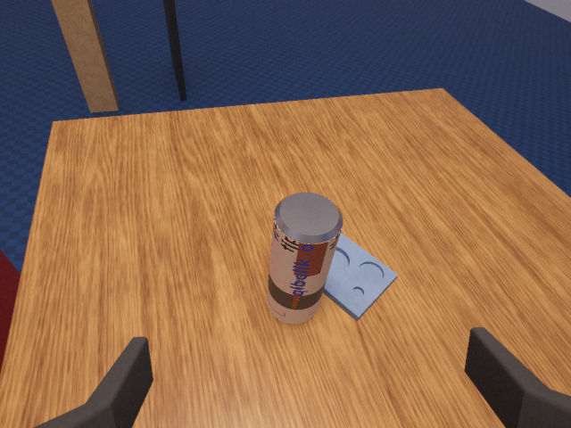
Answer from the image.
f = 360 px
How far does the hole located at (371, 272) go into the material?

0.4 centimetres

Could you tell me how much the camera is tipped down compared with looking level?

47 deg

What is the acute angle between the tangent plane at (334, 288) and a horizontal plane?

1 deg

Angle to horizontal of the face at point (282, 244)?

90 deg

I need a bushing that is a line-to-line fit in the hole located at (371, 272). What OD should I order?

2.8 centimetres

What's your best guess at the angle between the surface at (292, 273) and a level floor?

90 deg

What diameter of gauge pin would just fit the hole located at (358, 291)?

1.2 centimetres

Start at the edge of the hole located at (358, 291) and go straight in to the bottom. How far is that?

0.4 centimetres

